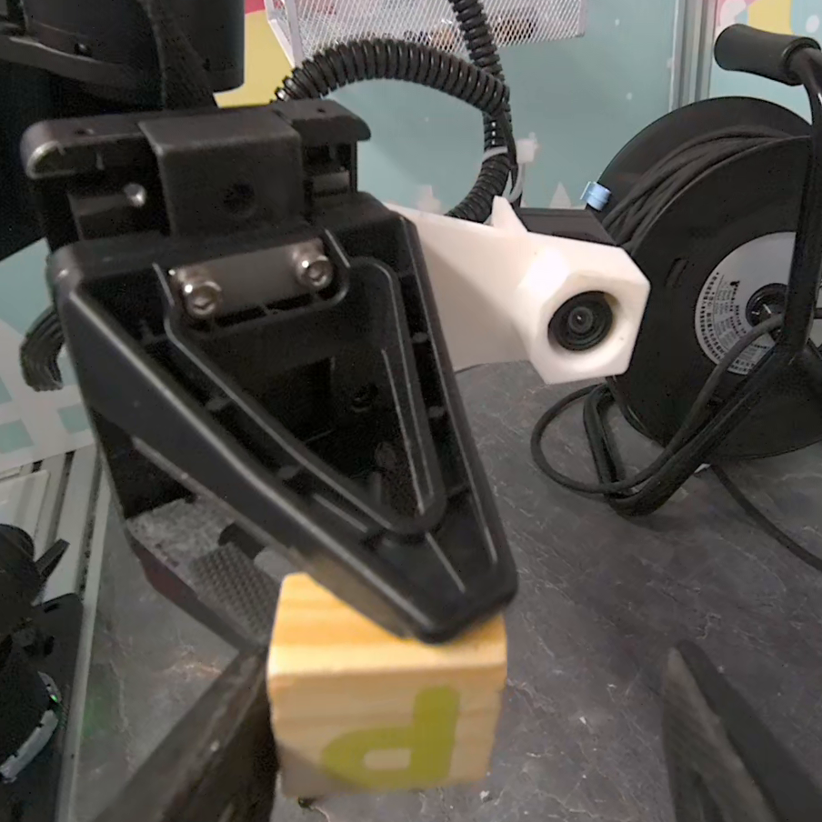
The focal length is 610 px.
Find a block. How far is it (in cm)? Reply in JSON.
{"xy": [385, 706], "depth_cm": 8.0}
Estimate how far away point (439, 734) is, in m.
0.083
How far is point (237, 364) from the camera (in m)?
0.107
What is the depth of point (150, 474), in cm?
12.5
